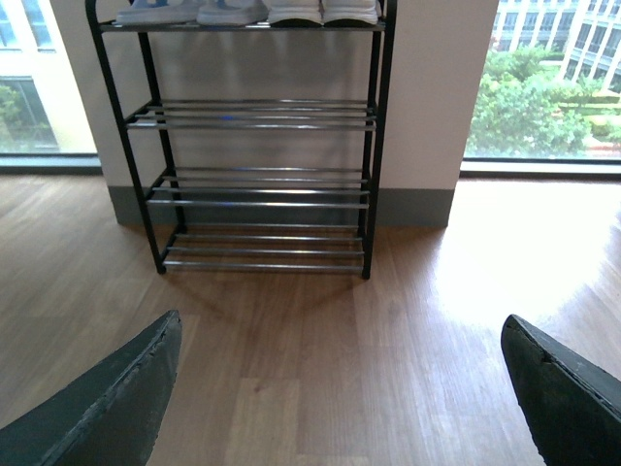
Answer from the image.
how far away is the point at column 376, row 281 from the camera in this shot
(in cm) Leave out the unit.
91.0
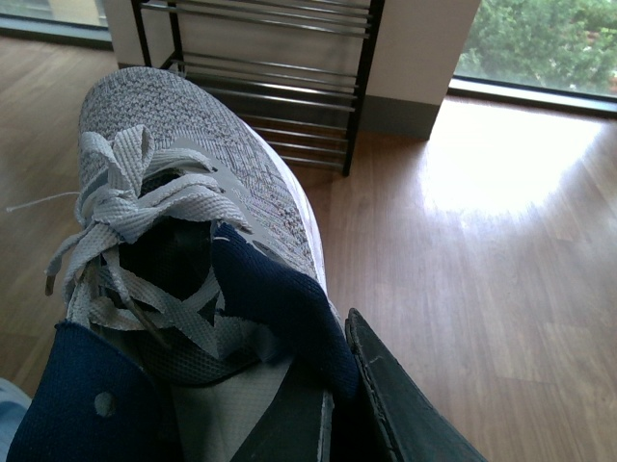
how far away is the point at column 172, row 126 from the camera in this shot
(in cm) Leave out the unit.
16.8
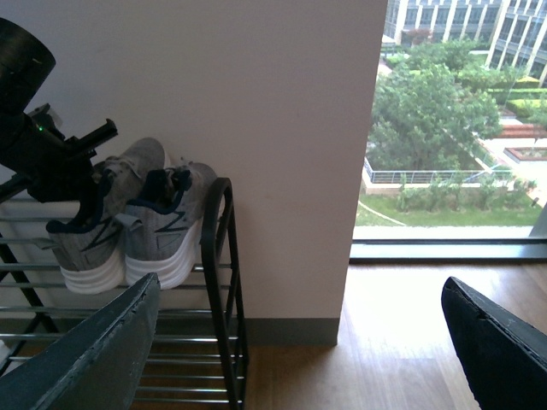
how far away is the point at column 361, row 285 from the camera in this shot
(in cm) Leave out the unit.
113.5
